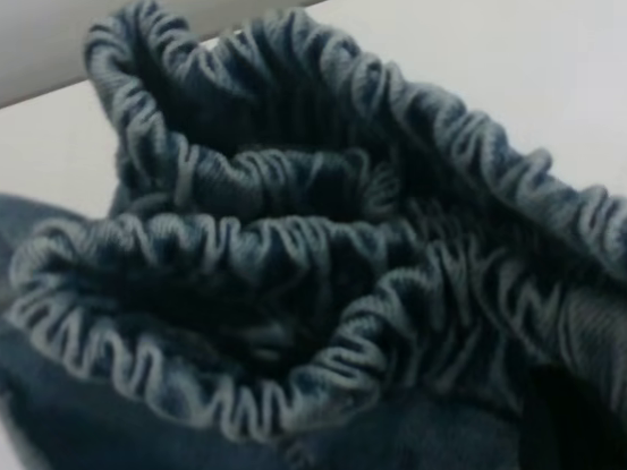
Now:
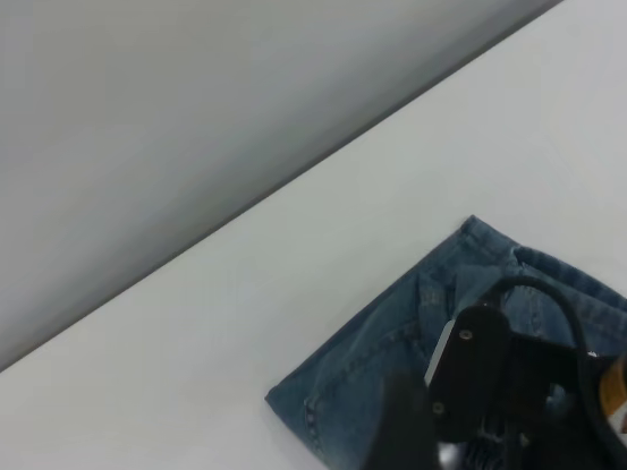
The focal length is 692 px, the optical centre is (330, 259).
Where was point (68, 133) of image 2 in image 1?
out of view
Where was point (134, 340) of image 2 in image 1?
out of view
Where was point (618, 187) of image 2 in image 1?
[611, 161]
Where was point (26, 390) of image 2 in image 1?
out of view
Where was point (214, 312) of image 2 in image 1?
[60, 174]
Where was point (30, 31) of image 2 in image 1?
out of view
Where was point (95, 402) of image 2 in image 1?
out of view
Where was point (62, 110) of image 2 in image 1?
out of view
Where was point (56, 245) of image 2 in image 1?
out of view
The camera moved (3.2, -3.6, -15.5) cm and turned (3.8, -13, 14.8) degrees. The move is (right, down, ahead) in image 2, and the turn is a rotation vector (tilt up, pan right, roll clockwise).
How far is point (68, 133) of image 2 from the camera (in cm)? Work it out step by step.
Match in image 1: out of view, so can't triangulate
Depth ≈ 47.1 cm
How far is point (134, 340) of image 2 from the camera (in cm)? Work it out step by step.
Match in image 1: out of view, so can't triangulate
Depth ≈ 56.1 cm
